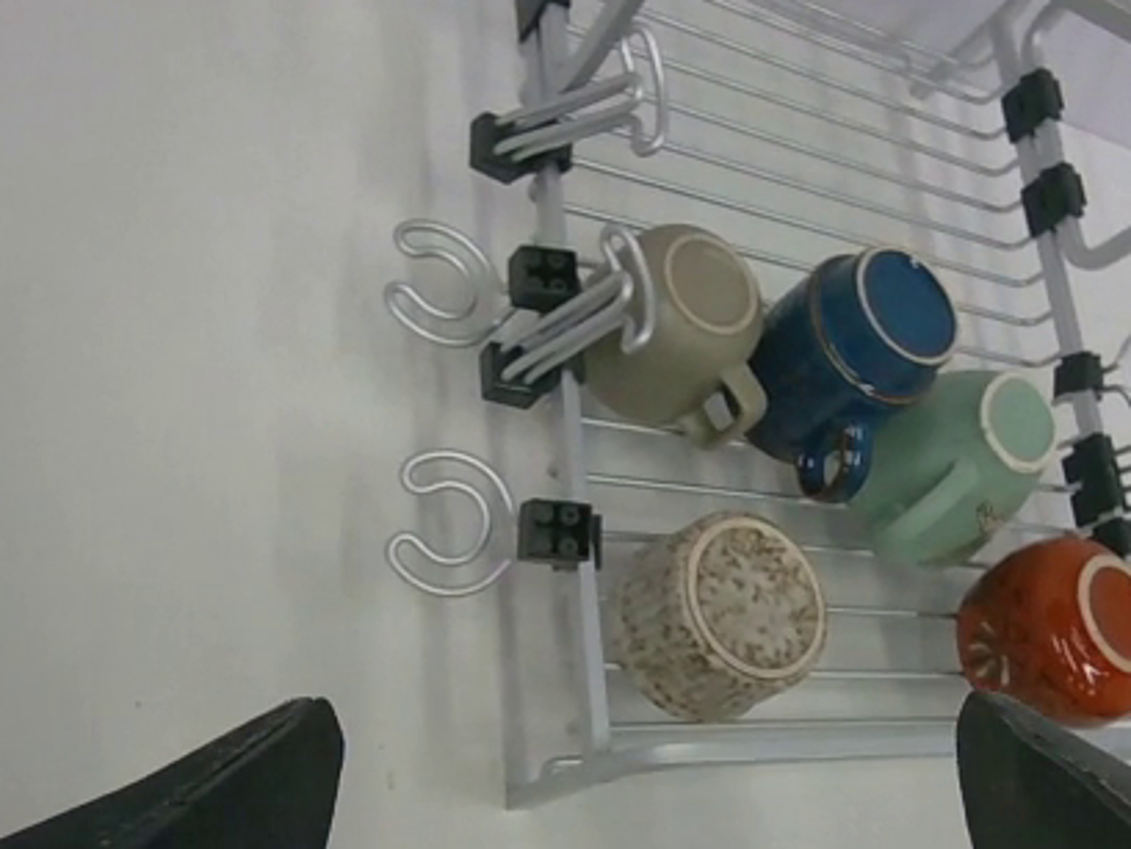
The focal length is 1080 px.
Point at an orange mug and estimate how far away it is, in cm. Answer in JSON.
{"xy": [1060, 626], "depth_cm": 42.7}
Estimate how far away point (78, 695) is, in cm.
33.7
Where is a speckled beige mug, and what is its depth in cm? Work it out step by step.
Pixel: (720, 612)
Edges: (621, 665), (811, 570)
Size in the image = √((811 − 621)² + (665 − 570)²) = 212 px
Physical size ≈ 7.6 cm
Distance from the camera = focal length × physical size / size in the image = 1080 × 7.6 / 212 = 38.7 cm
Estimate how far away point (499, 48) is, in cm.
50.0
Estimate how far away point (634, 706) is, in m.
0.434
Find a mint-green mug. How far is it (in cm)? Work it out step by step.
Pixel: (955, 463)
Edges: (872, 544), (1034, 382)
Size in the image = √((1034 − 872)² + (544 − 382)²) = 229 px
Physical size ≈ 9.8 cm
Distance from the camera = focal length × physical size / size in the image = 1080 × 9.8 / 229 = 46.2 cm
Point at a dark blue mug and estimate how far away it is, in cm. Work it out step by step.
Pixel: (858, 336)
Edges: (776, 457), (913, 259)
Size in the image = √((913 − 776)² + (457 − 259)²) = 241 px
Physical size ≈ 9.2 cm
Distance from the camera = focal length × physical size / size in the image = 1080 × 9.2 / 241 = 41.2 cm
